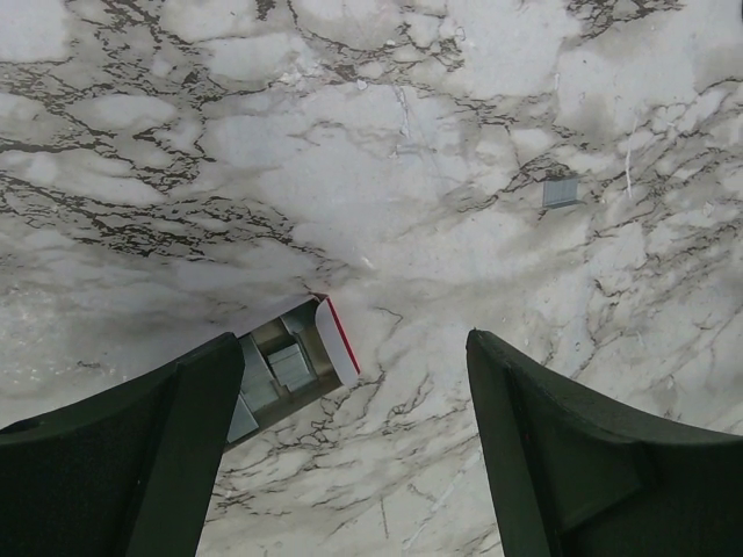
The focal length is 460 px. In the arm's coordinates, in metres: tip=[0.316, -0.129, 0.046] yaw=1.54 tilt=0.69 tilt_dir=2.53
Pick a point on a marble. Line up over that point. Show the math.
Marble: pixel (213, 159)
Spot straight below the gripper: (328, 316)
Error right in the picture ≈ -0.034 m
Error up in the picture ≈ 0.057 m
Picture right, in the arm's axes = (cos(yaw), sin(yaw)) = (cos(1.54), sin(1.54)) = (0.031, 1.000)
Picture up, in the arm's axes = (-sin(yaw), cos(yaw)) = (-1.000, 0.031)
Move = error right * picture right + error up * picture up = -0.034 * (0.031, 1.000) + 0.057 * (-1.000, 0.031) = (-0.058, -0.032) m
Target = tip + move = (0.316, -0.129) + (-0.058, -0.032) = (0.258, -0.161) m
Distance to move = sqrt((-0.058)^2 + (-0.032)^2) = 0.066 m
Lined up before the move (within 0.02 m)? 0.066 >= 0.02, so no
